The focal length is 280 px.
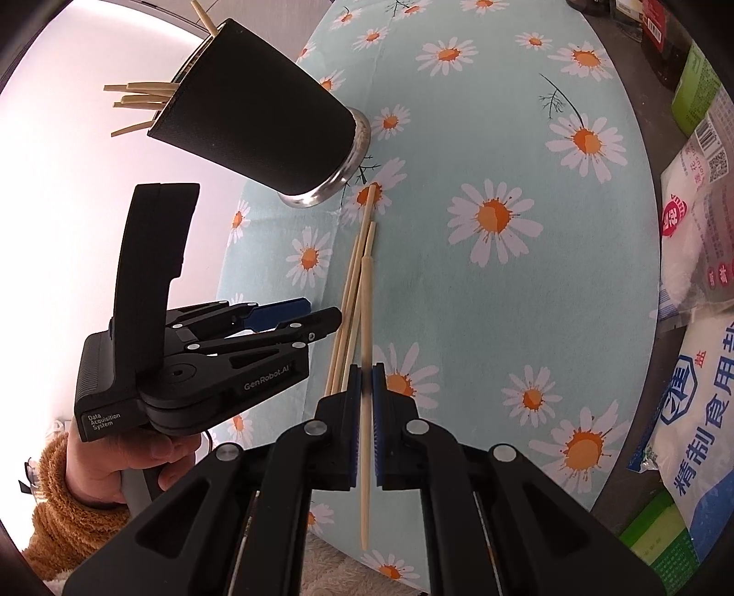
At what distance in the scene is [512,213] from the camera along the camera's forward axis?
6.16 inches

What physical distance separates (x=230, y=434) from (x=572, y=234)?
0.394m

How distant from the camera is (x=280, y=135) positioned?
17.1cm

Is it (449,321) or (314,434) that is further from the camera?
(449,321)

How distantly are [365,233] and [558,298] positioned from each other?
0.145 m

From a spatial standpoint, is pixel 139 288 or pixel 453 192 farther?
pixel 453 192

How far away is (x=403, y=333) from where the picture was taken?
0.628ft

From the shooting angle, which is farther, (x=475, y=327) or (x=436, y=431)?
(x=475, y=327)

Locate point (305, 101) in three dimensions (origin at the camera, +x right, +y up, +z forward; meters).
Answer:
(-0.043, 0.150, 0.165)

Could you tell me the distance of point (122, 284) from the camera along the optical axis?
77 mm

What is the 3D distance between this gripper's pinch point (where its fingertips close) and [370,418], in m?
0.025

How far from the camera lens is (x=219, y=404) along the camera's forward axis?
0.102 metres

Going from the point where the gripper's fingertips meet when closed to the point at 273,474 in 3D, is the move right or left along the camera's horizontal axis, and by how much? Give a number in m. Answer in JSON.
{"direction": "left", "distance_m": 0.024}

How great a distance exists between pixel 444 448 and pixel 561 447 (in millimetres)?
122

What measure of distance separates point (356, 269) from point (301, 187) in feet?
0.312

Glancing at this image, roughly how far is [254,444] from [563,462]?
29.3 cm

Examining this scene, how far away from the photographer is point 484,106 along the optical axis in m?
0.167

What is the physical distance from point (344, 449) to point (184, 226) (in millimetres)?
100

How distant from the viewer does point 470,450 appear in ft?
0.244

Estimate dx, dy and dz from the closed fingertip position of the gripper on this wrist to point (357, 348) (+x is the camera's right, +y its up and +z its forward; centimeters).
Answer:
(-0.6, 0.4, 8.0)

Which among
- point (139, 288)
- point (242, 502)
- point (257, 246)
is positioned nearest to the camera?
point (242, 502)

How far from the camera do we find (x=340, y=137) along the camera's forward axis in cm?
20.7

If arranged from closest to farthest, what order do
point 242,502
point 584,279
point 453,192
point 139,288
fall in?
point 242,502 < point 139,288 < point 584,279 < point 453,192

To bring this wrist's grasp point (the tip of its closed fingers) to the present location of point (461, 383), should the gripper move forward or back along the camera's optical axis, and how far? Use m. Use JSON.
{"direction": "forward", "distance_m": 0.037}

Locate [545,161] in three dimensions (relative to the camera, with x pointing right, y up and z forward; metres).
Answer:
(0.122, 0.097, 0.143)

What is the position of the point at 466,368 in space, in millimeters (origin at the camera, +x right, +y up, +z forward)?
(64, -40, 166)

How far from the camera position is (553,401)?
133mm
